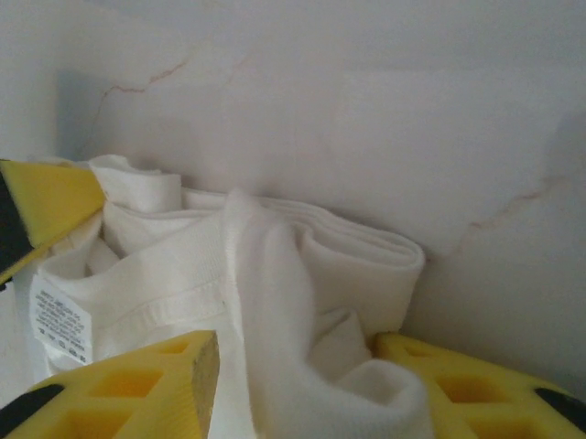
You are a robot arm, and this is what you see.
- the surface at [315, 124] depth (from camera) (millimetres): 99
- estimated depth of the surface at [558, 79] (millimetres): 64
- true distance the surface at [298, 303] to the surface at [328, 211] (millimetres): 30
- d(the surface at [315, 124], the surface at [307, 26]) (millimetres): 27
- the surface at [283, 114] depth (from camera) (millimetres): 106
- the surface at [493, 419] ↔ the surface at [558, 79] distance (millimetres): 60
